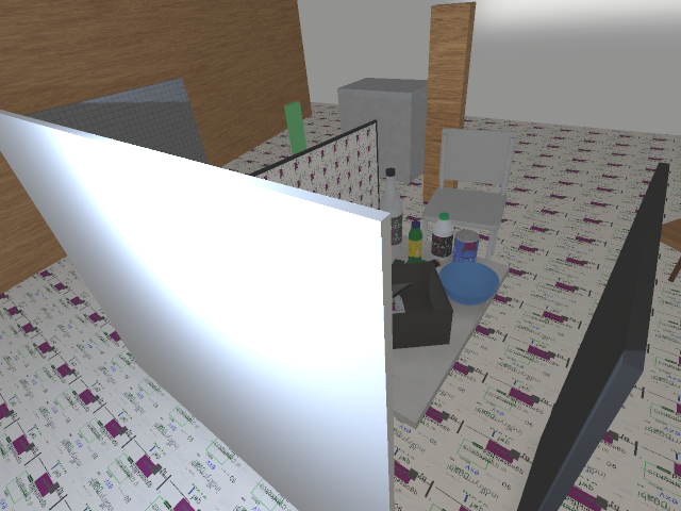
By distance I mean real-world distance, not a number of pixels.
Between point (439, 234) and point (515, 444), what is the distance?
99.2 centimetres

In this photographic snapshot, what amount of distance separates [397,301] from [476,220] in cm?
128.6

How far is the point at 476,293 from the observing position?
42.90 inches

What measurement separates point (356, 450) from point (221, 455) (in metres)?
1.124

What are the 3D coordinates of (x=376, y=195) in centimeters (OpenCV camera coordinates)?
(12.9, -21.8, 133.1)

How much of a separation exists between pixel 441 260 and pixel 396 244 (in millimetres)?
159

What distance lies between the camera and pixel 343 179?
1166 millimetres

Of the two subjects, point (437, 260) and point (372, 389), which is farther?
point (437, 260)

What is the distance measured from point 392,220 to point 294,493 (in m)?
1.003

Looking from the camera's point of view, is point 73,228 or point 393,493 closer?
point 393,493

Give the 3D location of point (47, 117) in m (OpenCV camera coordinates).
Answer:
(-1.110, -0.522, 1.388)

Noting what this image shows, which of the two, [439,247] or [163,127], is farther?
[163,127]

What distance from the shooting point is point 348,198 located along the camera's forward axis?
1219mm

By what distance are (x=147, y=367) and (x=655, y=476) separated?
223.3 centimetres

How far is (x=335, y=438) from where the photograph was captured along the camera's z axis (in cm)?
76.2

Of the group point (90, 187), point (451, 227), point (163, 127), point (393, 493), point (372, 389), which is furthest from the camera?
point (163, 127)

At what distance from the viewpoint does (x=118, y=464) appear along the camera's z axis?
1.594 meters

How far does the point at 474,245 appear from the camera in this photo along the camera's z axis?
3.729 feet

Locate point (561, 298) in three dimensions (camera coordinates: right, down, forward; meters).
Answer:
(1.299, 0.254, 2.158)

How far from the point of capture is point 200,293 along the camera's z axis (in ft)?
2.656

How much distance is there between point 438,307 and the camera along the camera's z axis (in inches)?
38.95

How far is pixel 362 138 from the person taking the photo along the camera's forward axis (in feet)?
3.833

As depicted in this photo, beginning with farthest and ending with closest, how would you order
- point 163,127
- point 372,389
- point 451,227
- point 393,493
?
point 163,127
point 451,227
point 393,493
point 372,389
